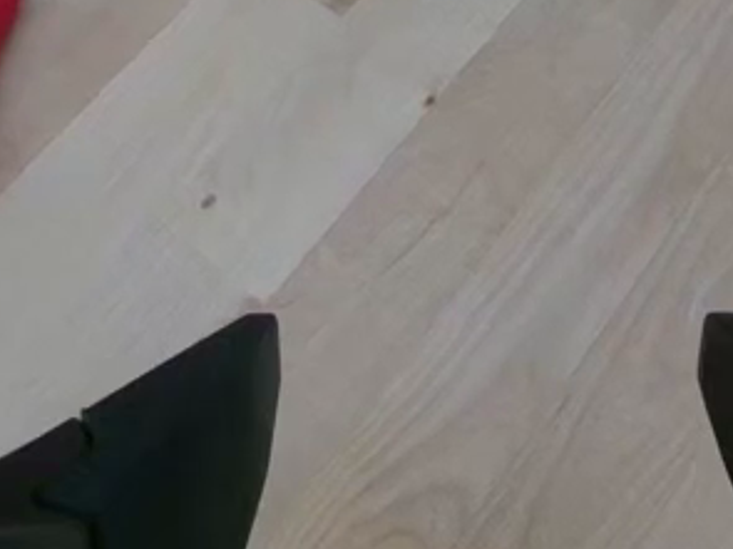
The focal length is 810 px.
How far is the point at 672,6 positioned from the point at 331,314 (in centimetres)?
17.4

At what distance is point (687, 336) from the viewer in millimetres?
266

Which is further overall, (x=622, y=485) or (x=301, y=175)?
(x=301, y=175)

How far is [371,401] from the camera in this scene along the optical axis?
0.857ft

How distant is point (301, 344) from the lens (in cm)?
26.5

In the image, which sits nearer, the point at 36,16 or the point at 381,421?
the point at 381,421

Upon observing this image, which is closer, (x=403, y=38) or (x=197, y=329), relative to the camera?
(x=197, y=329)

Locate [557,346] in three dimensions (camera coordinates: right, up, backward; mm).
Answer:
(64, -24, -265)

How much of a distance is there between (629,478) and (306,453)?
4.05 inches

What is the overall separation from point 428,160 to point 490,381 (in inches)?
3.09

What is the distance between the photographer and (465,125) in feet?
0.925

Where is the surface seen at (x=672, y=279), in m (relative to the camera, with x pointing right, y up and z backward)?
(0.105, -0.002, -0.270)

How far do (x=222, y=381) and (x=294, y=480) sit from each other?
0.179 metres

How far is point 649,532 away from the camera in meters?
0.253

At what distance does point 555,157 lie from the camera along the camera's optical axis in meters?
0.280

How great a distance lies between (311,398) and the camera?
261 millimetres

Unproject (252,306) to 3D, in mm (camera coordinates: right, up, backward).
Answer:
(-37, -10, -268)

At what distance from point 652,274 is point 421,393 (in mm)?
89

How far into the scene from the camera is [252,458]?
97 millimetres

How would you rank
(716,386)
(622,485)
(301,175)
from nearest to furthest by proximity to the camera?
1. (716,386)
2. (622,485)
3. (301,175)

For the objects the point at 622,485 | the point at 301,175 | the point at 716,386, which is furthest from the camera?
the point at 301,175

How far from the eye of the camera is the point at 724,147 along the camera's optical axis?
281 mm

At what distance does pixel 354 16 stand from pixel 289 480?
163 millimetres
